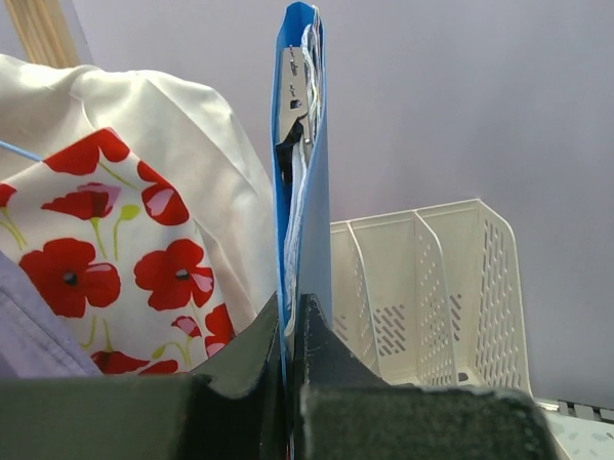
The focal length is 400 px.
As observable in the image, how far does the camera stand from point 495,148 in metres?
0.44

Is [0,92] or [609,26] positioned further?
[609,26]

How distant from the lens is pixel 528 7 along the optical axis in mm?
382

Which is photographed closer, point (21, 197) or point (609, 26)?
point (21, 197)

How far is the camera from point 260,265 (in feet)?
1.11

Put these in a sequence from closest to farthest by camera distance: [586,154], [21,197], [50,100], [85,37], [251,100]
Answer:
1. [21,197]
2. [50,100]
3. [586,154]
4. [251,100]
5. [85,37]

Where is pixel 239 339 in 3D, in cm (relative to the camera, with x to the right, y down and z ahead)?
(-1.6, 2.7, 9.8)

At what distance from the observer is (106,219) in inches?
11.03

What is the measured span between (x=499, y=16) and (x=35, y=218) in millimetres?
445

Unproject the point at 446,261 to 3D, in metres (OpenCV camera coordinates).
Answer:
(0.178, 0.041, 0.502)

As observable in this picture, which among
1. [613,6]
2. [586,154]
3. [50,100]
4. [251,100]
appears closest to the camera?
[50,100]

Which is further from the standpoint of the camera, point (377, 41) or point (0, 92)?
point (377, 41)

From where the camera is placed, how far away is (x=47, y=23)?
0.38 meters

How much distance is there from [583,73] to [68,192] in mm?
467

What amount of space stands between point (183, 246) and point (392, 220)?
0.26 meters

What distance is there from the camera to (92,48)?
590mm

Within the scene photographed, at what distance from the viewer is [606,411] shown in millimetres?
514

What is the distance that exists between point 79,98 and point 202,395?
332 millimetres

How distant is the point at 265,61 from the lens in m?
0.50

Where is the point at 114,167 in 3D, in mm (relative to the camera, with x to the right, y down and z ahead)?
(-126, -41, 264)

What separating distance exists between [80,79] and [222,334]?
8.69 inches

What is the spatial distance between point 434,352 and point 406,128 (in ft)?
0.91

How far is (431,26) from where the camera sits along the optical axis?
0.42 metres
